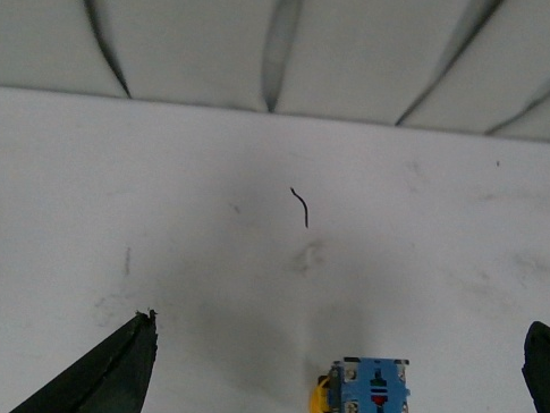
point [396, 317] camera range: 297 millimetres
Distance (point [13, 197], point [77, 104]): 90 millimetres
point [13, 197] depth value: 312 millimetres
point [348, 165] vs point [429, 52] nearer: Point [429, 52]
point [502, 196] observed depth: 365 millimetres
